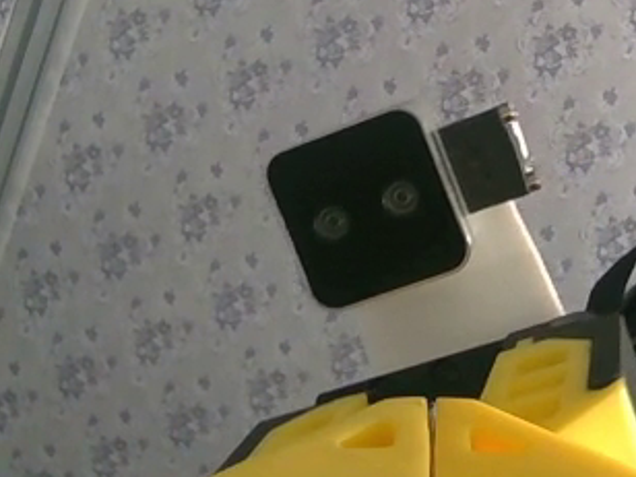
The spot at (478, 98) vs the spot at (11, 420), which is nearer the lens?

The nearer one is the spot at (478, 98).

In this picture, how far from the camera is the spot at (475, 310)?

0.20m.

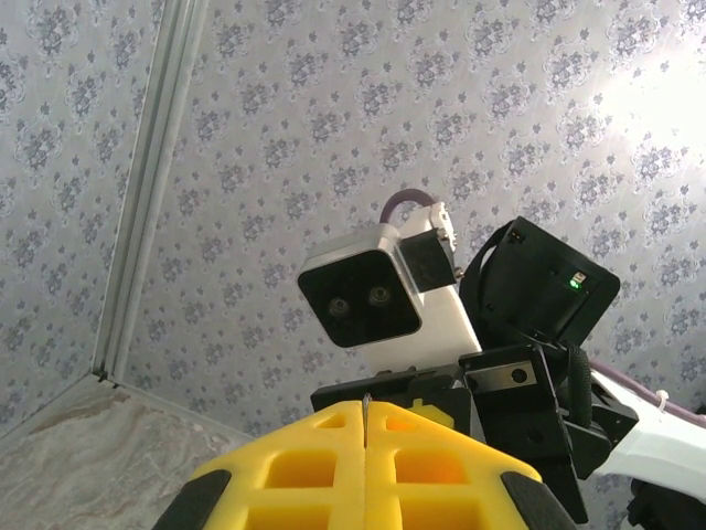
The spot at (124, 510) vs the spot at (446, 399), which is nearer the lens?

The nearer one is the spot at (446, 399).

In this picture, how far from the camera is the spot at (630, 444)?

0.29m.

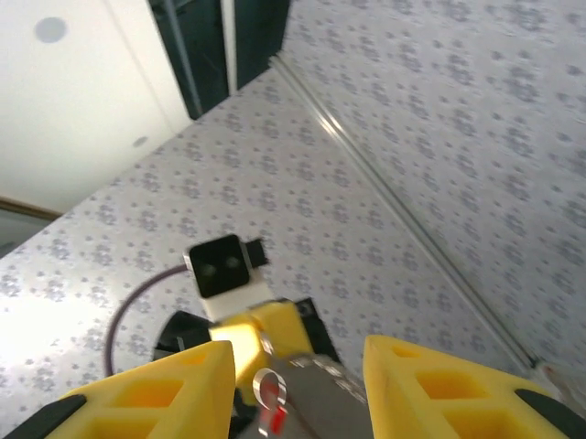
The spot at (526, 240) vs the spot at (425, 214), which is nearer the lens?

The nearer one is the spot at (526, 240).

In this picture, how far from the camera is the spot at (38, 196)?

2.62m.

